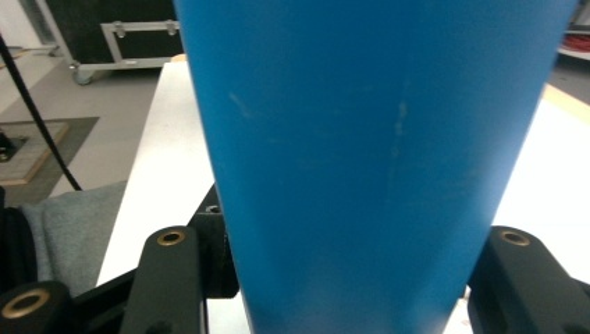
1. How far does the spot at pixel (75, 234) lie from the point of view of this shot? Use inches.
around 12.9 in
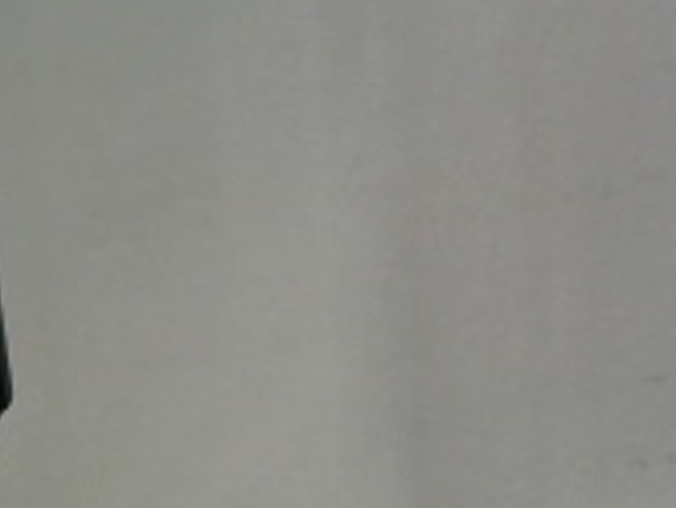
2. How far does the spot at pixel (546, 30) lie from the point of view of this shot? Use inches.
around 9.5 in
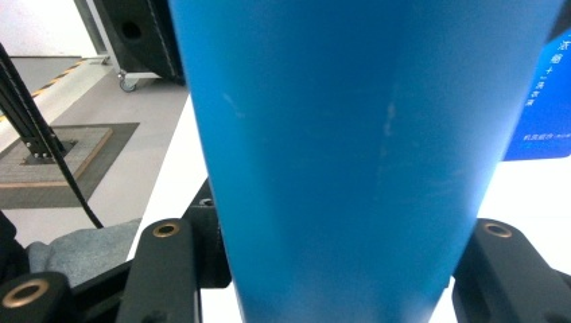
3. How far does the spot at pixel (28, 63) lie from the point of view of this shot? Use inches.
around 91.5 in
